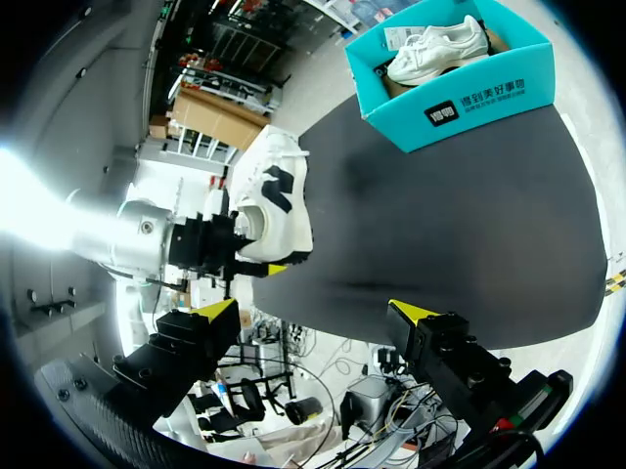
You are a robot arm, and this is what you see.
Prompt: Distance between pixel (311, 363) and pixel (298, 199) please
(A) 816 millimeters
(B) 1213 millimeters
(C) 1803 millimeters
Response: (C)

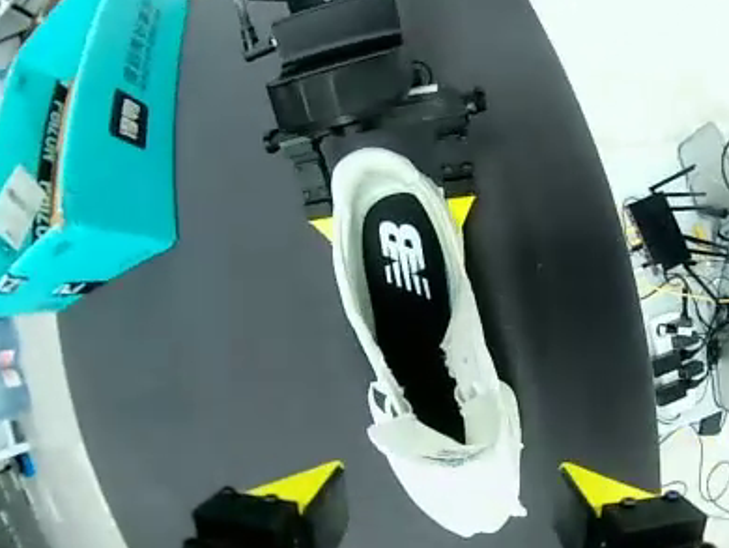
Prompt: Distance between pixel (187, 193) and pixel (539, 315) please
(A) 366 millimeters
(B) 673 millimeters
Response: (A)

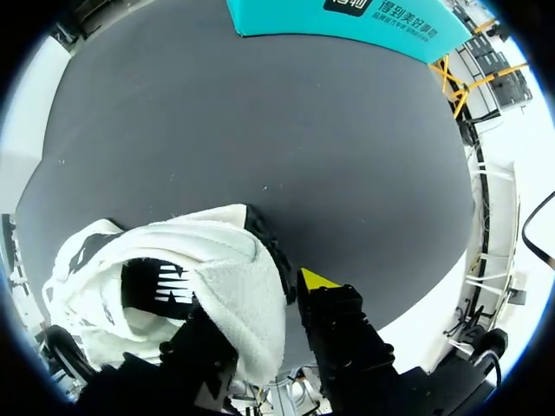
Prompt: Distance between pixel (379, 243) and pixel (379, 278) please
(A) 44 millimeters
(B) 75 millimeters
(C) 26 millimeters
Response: (A)

